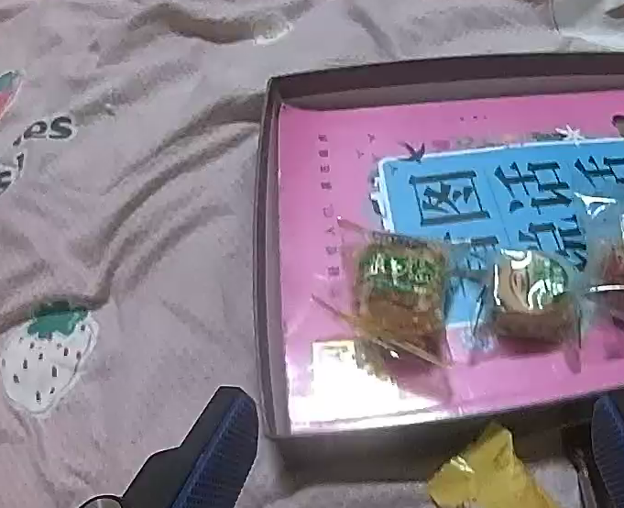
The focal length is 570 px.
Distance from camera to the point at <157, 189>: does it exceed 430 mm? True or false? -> false
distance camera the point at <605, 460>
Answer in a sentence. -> From the look of it, the point at <605, 460> is 97 mm from the camera.
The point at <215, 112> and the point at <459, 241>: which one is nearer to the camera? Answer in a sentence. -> In the comparison between the point at <215, 112> and the point at <459, 241>, the closer to the camera is the point at <459, 241>.
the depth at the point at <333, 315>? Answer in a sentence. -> The point at <333, 315> lies at roughly 262 mm from the camera.
